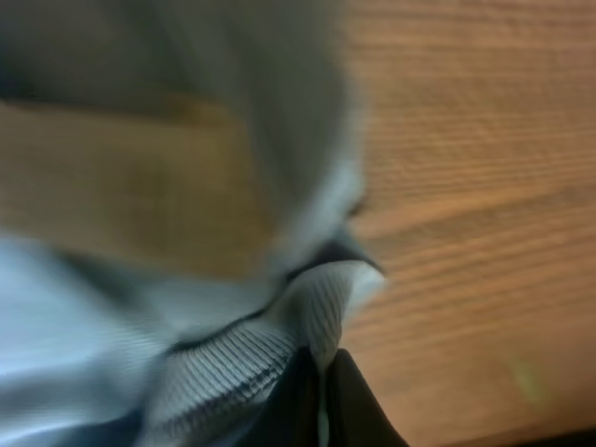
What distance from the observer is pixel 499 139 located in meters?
0.128

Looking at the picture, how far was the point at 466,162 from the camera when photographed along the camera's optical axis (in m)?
0.131

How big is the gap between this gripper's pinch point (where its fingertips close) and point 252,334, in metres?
0.056

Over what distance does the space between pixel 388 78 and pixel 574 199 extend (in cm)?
9.4

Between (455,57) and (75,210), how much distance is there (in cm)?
11.6

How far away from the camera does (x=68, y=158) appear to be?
0.110 m

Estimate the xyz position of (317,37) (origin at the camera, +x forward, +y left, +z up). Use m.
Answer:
(0.103, -0.005, 0.048)

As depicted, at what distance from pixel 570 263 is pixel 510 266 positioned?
0.099 feet

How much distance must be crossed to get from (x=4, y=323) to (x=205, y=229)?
0.240ft

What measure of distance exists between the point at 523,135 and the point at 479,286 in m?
0.067

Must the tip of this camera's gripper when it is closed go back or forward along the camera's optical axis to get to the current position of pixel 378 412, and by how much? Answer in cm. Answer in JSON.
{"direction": "back", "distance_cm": 3.2}

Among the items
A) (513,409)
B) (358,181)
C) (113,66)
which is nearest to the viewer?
(113,66)

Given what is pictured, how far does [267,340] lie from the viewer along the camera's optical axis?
14.4 centimetres

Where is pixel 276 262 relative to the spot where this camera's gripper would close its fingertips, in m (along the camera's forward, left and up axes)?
(0.044, 0.012, 0.021)

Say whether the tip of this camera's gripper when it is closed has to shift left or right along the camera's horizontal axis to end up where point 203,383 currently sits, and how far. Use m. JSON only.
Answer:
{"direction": "left", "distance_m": 0.041}

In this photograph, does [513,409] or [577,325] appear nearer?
[577,325]

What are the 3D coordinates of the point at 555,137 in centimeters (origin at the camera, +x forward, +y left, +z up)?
(13.1, -8.7, 2.9)

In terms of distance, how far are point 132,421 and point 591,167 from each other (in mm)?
206

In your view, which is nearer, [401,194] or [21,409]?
[401,194]

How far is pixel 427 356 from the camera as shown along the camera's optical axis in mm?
189

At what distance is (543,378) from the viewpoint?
21.9cm

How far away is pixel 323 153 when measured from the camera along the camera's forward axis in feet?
0.397

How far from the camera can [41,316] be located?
136 millimetres

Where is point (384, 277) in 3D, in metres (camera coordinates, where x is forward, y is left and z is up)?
(0.155, -0.034, -0.021)

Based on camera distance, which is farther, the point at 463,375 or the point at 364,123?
the point at 463,375

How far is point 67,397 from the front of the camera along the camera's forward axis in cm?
16.1

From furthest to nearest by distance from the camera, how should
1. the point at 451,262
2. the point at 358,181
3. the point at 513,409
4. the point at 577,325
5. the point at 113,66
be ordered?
the point at 513,409
the point at 577,325
the point at 451,262
the point at 358,181
the point at 113,66
